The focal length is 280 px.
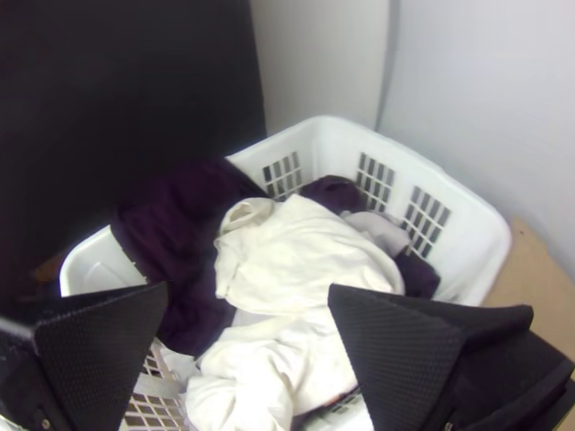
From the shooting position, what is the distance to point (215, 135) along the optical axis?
1.008 m

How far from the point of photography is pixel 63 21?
41.4 centimetres

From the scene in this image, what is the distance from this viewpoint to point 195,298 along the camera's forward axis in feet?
1.423

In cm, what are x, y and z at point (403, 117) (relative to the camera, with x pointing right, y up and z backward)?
(27.9, 22.7, -58.0)

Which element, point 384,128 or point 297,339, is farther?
point 384,128

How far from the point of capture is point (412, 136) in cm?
58.4

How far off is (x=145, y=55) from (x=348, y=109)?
0.625 m

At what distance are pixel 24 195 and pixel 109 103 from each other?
449 millimetres

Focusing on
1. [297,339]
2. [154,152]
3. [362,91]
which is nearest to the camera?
[297,339]

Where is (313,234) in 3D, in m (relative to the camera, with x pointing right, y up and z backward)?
(0.041, -0.029, -0.427)

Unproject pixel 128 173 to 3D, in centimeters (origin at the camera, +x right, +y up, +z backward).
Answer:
(-56.4, 15.6, -86.4)

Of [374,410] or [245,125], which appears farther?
[245,125]

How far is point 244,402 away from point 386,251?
1.036ft

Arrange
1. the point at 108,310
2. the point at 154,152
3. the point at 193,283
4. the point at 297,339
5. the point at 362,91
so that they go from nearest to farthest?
1. the point at 108,310
2. the point at 297,339
3. the point at 193,283
4. the point at 362,91
5. the point at 154,152

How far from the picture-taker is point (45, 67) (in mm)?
462

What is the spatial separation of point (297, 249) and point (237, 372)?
0.199m

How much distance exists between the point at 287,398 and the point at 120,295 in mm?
263

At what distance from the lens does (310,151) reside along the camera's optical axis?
520mm

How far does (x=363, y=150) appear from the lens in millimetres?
472

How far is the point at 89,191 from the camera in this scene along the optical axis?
79.7 cm

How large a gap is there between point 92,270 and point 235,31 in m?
0.856

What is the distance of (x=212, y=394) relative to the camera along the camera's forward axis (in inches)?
10.95

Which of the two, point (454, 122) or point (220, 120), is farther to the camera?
point (220, 120)
